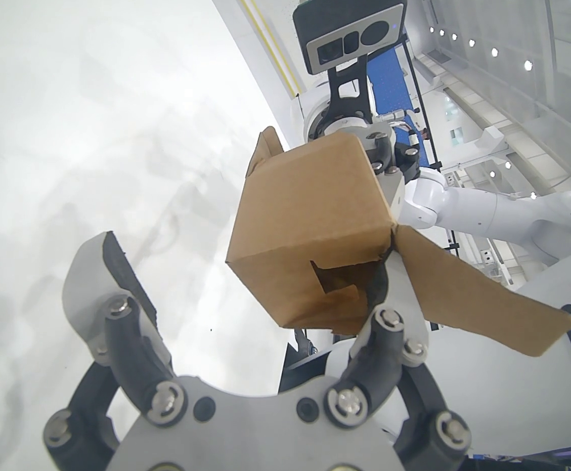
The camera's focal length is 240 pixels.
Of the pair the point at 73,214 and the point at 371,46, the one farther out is the point at 73,214.
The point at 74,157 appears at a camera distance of 20 centimetres.
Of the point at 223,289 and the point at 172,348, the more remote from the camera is the point at 223,289.
